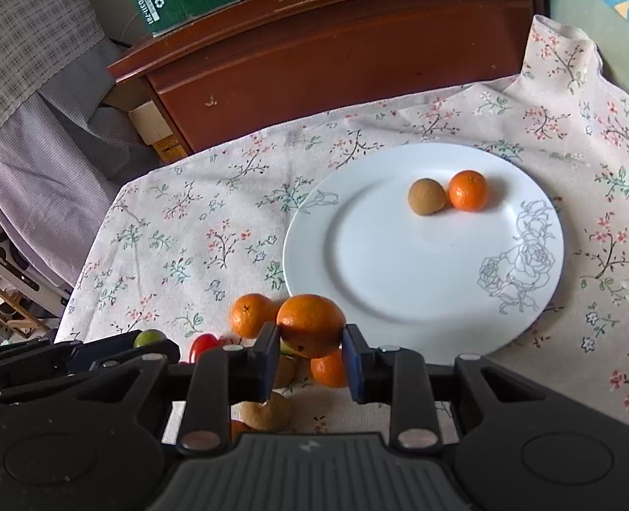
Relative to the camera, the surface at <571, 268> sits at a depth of 20.9 cm.
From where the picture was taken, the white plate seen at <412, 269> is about 24.9 cm away.
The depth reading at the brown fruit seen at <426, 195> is 26.3 cm.
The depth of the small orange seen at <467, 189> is 24.9 cm.
